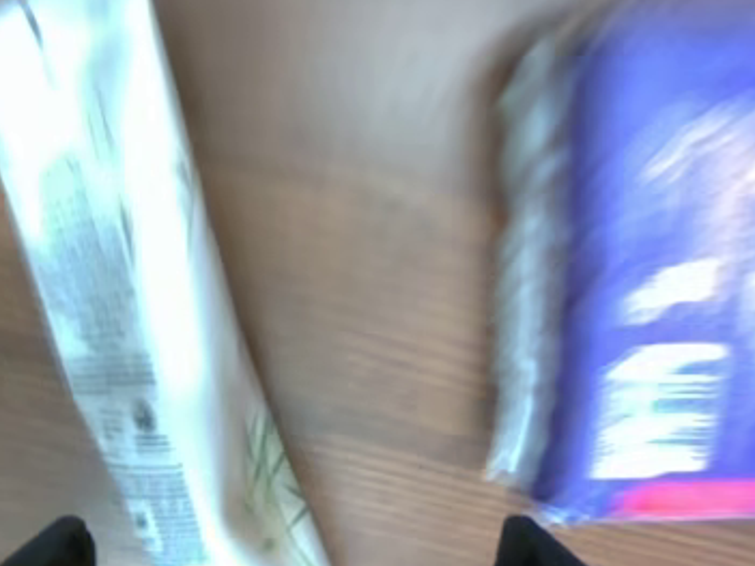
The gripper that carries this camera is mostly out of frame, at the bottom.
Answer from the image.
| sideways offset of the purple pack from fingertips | 10.9 cm to the right |
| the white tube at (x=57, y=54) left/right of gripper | left |
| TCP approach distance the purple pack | 6.7 cm |
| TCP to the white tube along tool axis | 10.9 cm |
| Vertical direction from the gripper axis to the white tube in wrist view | up |
